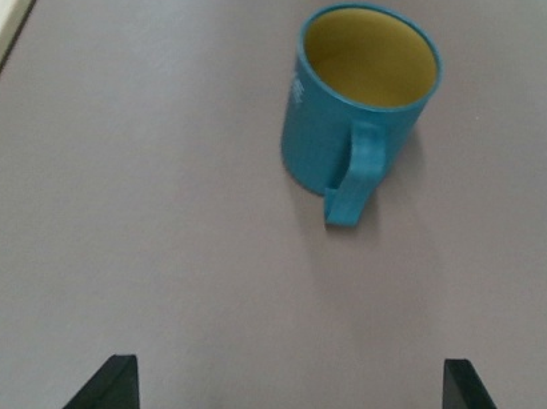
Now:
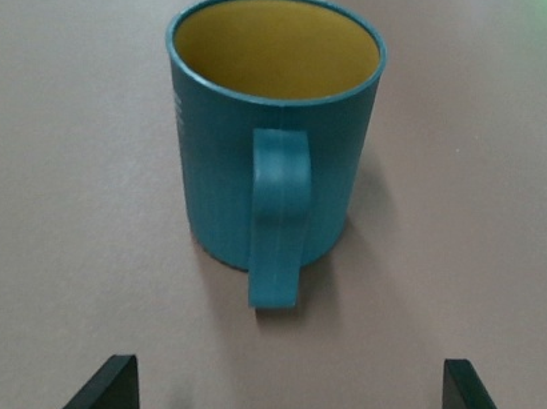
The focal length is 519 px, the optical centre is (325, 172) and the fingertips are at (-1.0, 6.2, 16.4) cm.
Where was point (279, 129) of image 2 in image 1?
[369, 123]
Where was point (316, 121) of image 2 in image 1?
[392, 120]
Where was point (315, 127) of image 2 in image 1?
[390, 122]
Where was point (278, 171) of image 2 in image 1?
[366, 151]
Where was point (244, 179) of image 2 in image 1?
[338, 146]
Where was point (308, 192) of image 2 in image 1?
[382, 166]
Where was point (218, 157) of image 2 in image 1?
[321, 129]
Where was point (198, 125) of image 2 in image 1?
[311, 107]
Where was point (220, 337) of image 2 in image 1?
[302, 239]
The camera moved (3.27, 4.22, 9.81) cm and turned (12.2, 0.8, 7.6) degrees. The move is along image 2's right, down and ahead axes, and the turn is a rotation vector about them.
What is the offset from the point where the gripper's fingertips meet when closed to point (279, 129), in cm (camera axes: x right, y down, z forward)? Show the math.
Match in image 1: (369, 123)
Lens distortion: small
With the camera's turn undone = (369, 123) rotated by (-12.2, -0.8, -7.6) degrees = (362, 229)
Disparity in y = 229 - 129 = 100 px
Pixels from centre = 229 - 172 = 57 px
Depth = (focal length × move down - pixels from centre × move ahead) / disparity = (519 × 4.22 - 57 × 9.81) / 100 = (2190.18 - 559.17) / 100 = 1631.01 / 100 = 16.3 cm
Right of the camera = (x - centre x) × depth / focal length = (279 - 325) × 16.3 / 519 = -1.4 cm
Down from the camera = (y - centre y) × depth / focal length = (129 - 172) × 16.3 / 519 = -1.4 cm
Offset = (right, down, depth) - fingertips = (-1.4, -1.4, 16.3) - (-1.0, 6.2, 16.4) = (-0.4, -7.6, -0.1) cm
Between the fingers? no
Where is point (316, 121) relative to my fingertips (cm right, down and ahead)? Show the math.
Match in image 1: (392, 120)
Lens distortion: small
With the camera's turn undone = (392, 120) rotated by (-12.2, -0.8, -7.6) degrees = (385, 223)
Disparity in y = 223 - 121 = 102 px
Pixels from centre = 223 - 172 = 51 px
Depth = (focal length × move down - pixels from centre × move ahead) / disparity = (519 × 4.22 - 51 × 9.81) / 102 = (2190.18 - 500.31) / 102 = 1689.87 / 102 = 16.6 cm
Right of the camera = (x - centre x) × depth / focal length = (316 - 325) × 16.6 / 519 = -0.3 cm
Down from the camera = (y - centre y) × depth / focal length = (121 - 172) × 16.6 / 519 = -1.6 cm
Offset = (right, down, depth) - fingertips = (-0.3, -1.6, 16.6) - (-1.0, 6.2, 16.4) = (0.7, -7.8, 0.2) cm
Between the fingers? no
